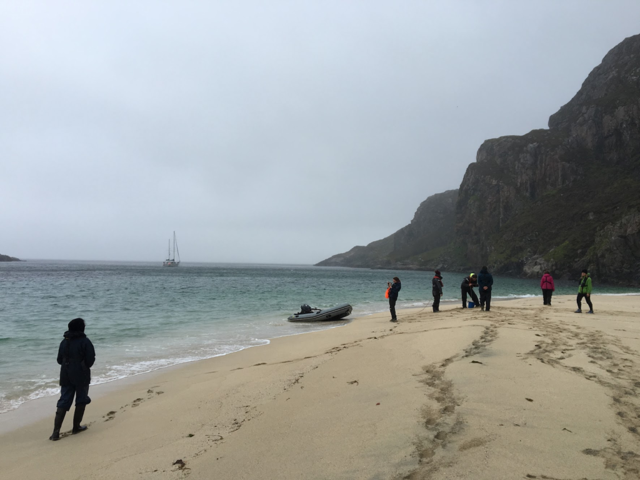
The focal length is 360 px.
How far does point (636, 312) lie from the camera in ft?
51.1

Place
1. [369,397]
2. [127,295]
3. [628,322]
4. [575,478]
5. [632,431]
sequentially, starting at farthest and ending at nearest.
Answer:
[127,295] → [628,322] → [369,397] → [632,431] → [575,478]

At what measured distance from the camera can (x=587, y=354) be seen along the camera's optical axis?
7219mm

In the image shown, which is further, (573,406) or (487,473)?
(573,406)

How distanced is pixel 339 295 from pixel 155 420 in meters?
33.8

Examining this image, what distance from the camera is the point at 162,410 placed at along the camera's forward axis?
21.1 feet

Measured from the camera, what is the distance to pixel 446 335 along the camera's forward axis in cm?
966

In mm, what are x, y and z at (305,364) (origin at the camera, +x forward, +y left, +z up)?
(8594, 340, -3017)

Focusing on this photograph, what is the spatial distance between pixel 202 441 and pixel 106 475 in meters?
1.09

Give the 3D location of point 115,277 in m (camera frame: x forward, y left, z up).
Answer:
(67.56, 38.94, -7.08)

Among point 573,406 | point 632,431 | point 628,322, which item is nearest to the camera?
point 632,431

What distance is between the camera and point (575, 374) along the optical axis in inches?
231

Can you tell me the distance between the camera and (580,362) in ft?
21.7

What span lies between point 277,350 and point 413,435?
811 cm

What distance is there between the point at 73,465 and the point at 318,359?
5471mm

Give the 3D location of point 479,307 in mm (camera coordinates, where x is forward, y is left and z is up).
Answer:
(18016, -8069, -3440)

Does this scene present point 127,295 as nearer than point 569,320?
No

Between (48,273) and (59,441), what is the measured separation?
302ft

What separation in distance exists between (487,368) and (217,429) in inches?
180

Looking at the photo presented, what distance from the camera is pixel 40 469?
15.2 feet

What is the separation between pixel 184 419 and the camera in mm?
5750

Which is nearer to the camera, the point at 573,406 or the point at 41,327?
the point at 573,406

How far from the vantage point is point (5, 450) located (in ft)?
17.7
